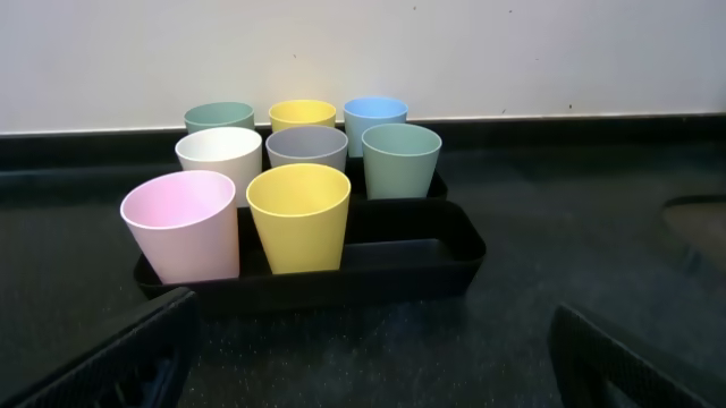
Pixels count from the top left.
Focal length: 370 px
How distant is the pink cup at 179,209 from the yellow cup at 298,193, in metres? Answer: Roughly 0.091 metres in a straight line.
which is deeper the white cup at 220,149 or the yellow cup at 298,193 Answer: The white cup is deeper.
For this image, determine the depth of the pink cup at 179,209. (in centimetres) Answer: The depth is 28.0 centimetres.
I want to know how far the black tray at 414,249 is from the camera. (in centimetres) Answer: Roughly 34.7 centimetres from the viewpoint.
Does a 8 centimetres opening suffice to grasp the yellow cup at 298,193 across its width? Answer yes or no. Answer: yes
